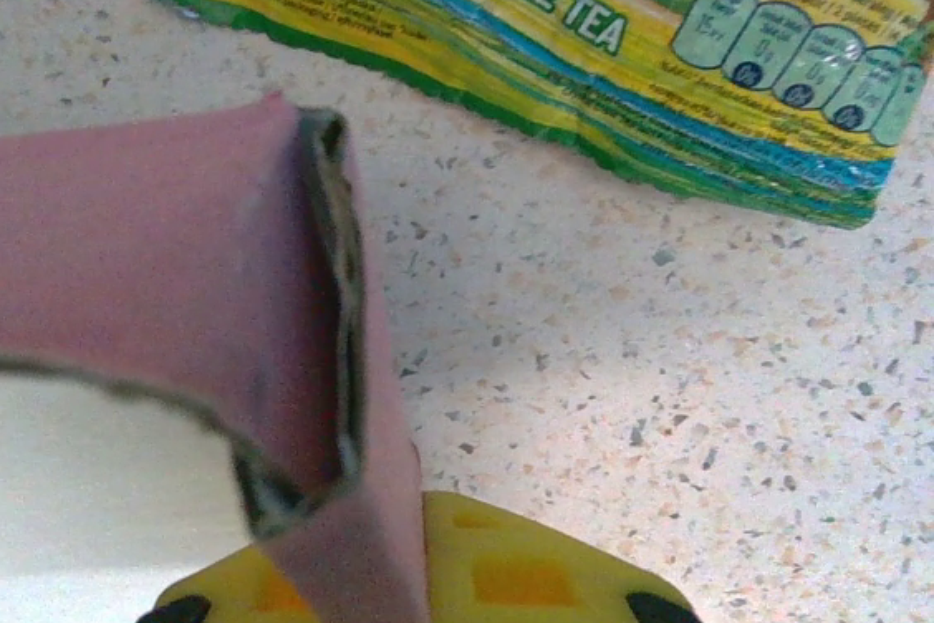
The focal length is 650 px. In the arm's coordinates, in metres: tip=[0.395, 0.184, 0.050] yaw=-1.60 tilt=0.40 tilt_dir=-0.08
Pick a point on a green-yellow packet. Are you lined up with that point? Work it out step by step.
Green-yellow packet: at (537, 4)
Spot straight below the gripper: (410, 444)
Offset right in the picture ≈ 0.020 m
Offset up in the picture ≈ 0.079 m
Picture right, in the arm's axes = (cos(yaw), sin(yaw)) = (cos(-1.60), sin(-1.60)) = (-0.029, -1.000)
Picture up, in the arm's axes = (-sin(yaw), cos(yaw)) = (1.000, -0.029)
Move = offset right × picture right + offset up × picture up = 0.020 × (-0.029, -1.000) + 0.079 × (1.000, -0.029) = (0.078, -0.022) m
Goal = tip + move = (0.395, 0.184) + (0.078, -0.022) = (0.473, 0.162) m
Length of the move = √(0.078² + (-0.022)²) = 0.081 m
Lined up (within 0.02 m)? 0.081 ≥ 0.02, so no
